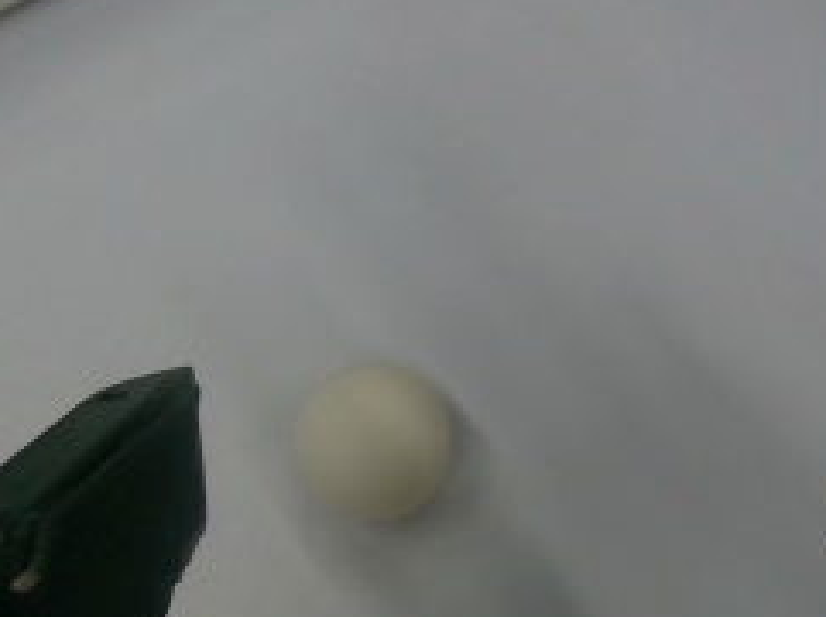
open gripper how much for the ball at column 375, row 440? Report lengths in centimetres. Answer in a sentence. The span of the ball at column 375, row 440 from edge to edge is 3.9 centimetres.
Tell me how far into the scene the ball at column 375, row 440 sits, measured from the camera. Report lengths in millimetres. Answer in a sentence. The ball at column 375, row 440 is at a depth of 175 millimetres.
